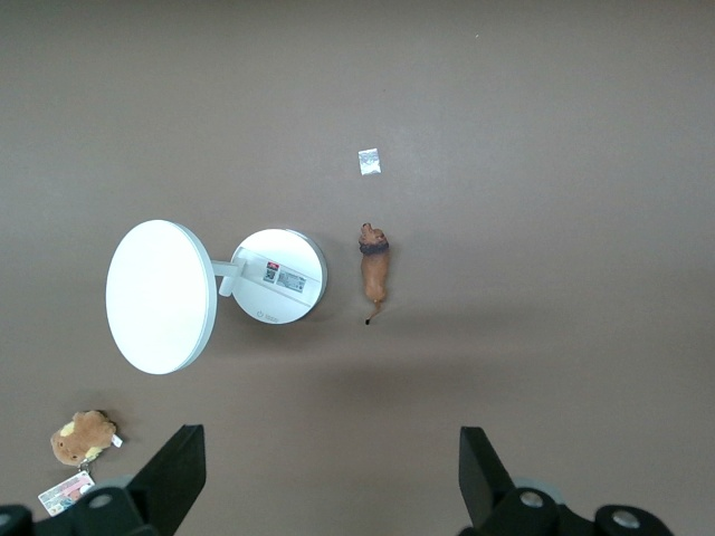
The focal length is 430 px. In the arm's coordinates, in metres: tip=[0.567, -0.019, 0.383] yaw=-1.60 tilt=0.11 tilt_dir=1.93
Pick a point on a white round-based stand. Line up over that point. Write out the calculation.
White round-based stand: pixel (278, 278)
Going straight down, the gripper lands at: (381, 286)
Error right in the image ≈ -0.127 m
Error up in the image ≈ 0.009 m
Image right, in the arm's axes = (cos(yaw), sin(yaw)) = (cos(-1.60), sin(-1.60)) = (-0.029, -1.000)
Image up, in the arm's axes = (-sin(yaw), cos(yaw)) = (1.000, -0.029)
Move = error right × image right + error up × image up = -0.127 × (-0.029, -1.000) + 0.009 × (1.000, -0.029) = (0.013, 0.127) m
New position = tip + move = (0.567, -0.019) + (0.013, 0.127) = (0.580, 0.108) m
Length of the move = √(0.013² + 0.127²) = 0.128 m
Lined up to begin with (within 0.02 m)? 0.128 ≥ 0.02, so no
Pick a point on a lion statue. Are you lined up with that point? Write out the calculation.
Lion statue: pixel (373, 266)
Going straight down, the gripper lands at: (381, 286)
Error right in the image ≈ -0.008 m
Error up in the image ≈ 0.027 m
Image right, in the arm's axes = (cos(yaw), sin(yaw)) = (cos(-1.60), sin(-1.60)) = (-0.029, -1.000)
Image up, in the arm's axes = (-sin(yaw), cos(yaw)) = (1.000, -0.029)
Move = error right × image right + error up × image up = -0.008 × (-0.029, -1.000) + 0.027 × (1.000, -0.029) = (0.027, 0.007) m
New position = tip + move = (0.567, -0.019) + (0.027, 0.007) = (0.594, -0.012) m
Length of the move = √(0.027² + 0.007²) = 0.028 m
Lined up (within 0.02 m)? 0.028 ≥ 0.02, so no
